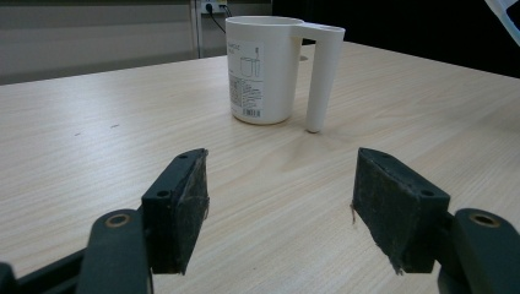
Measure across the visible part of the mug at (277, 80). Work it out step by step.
Actual size ≈ 11.3 cm
Opposite edges: (271, 124), (286, 17)
Size in the image = √((286 − 271)² + (124 − 17)²) = 108 px
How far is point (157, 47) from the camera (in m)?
1.479
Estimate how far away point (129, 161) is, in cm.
21.6
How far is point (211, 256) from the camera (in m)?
0.146
